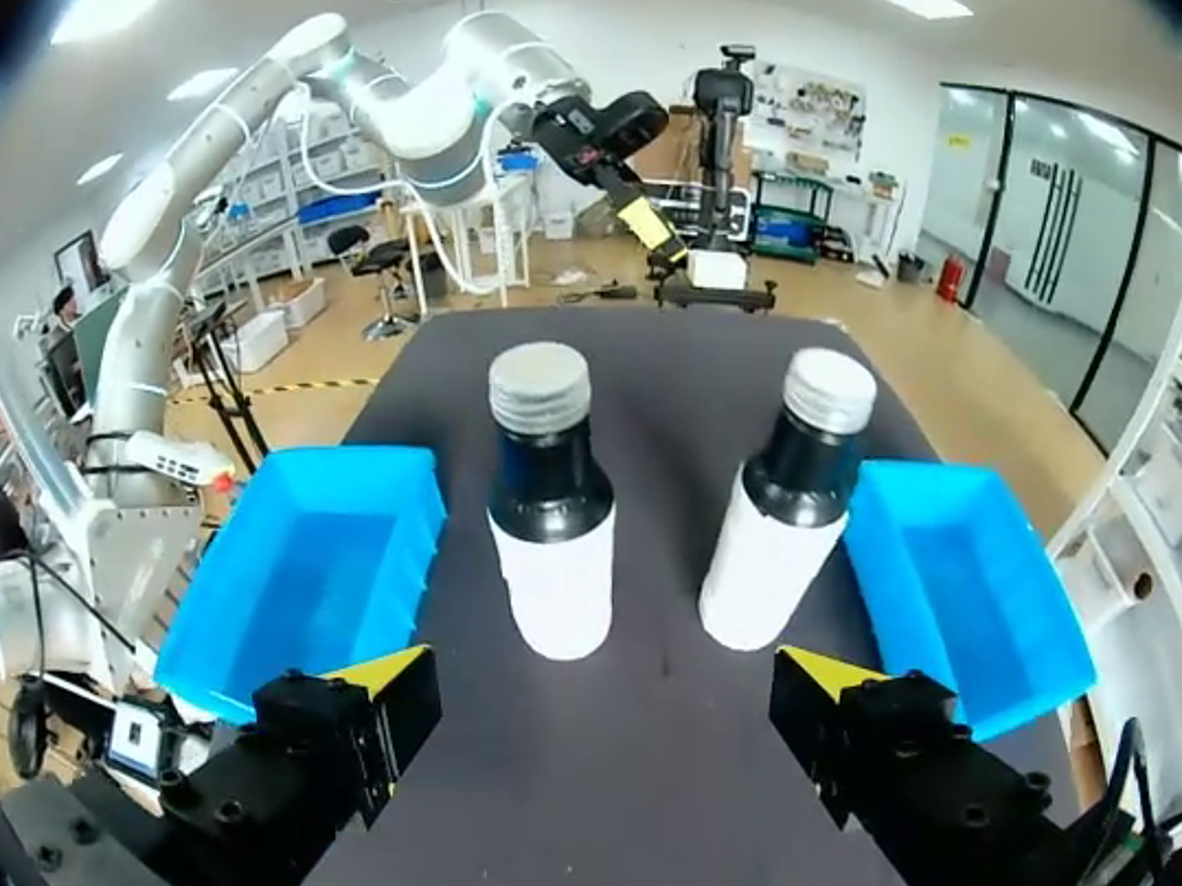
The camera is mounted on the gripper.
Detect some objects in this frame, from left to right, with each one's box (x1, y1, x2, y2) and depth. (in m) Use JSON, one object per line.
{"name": "blue plastic bin", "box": [156, 447, 445, 724], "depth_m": 0.319}
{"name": "white storage bin", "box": [221, 309, 289, 373], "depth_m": 1.973}
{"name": "white storage bin", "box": [283, 276, 327, 329], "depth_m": 2.400}
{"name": "black office chair", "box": [327, 226, 417, 340], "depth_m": 2.007}
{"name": "white storage bin", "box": [340, 138, 379, 169], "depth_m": 2.629}
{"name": "black and white bottle", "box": [489, 342, 616, 660], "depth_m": 0.197}
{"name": "white storage bin", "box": [544, 213, 575, 241], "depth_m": 3.456}
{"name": "cardboard box", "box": [632, 105, 752, 186], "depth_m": 3.029}
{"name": "black and white bottle", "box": [700, 349, 877, 651], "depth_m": 0.212}
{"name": "blue plastic bin", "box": [844, 461, 1096, 741], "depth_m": 0.327}
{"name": "red fire extinguisher", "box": [936, 254, 965, 303], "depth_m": 3.037}

